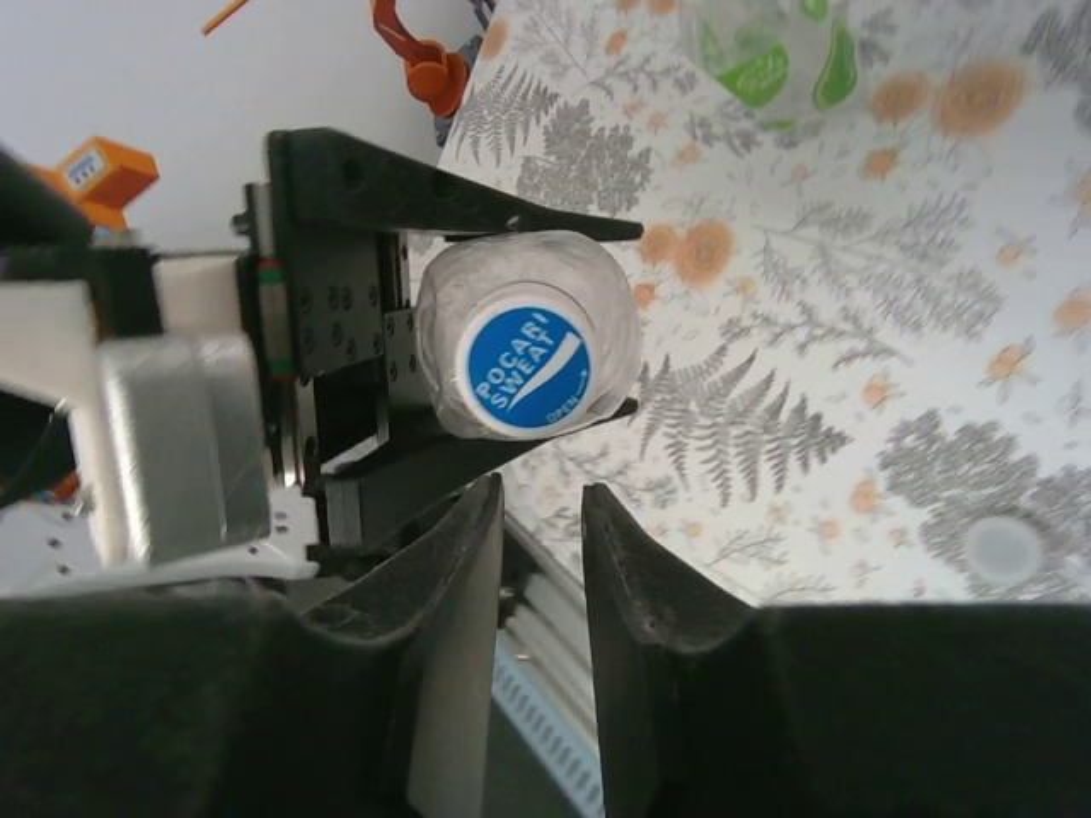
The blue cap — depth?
12.9 centimeters.
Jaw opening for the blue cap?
It's about 2.7 centimeters across.
